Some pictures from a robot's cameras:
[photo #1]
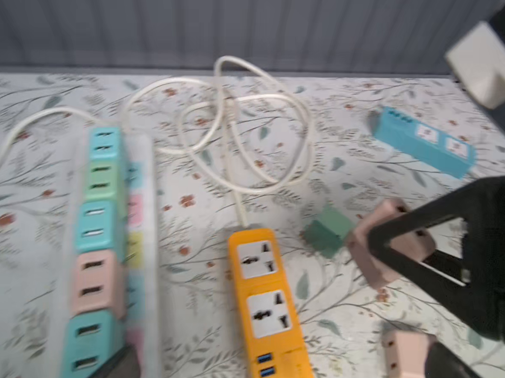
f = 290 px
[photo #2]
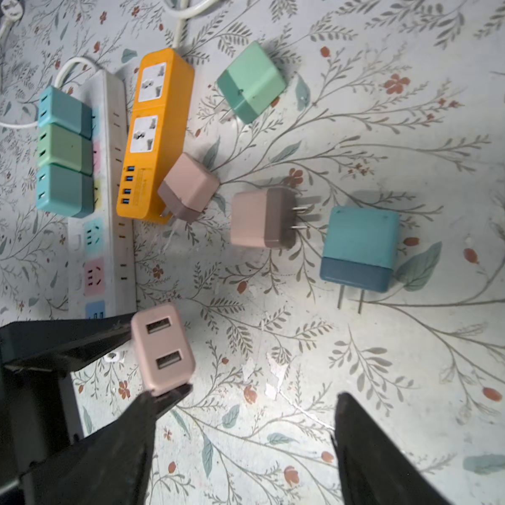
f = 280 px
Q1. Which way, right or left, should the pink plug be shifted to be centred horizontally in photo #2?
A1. right

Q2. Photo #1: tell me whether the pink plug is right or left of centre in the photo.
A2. right

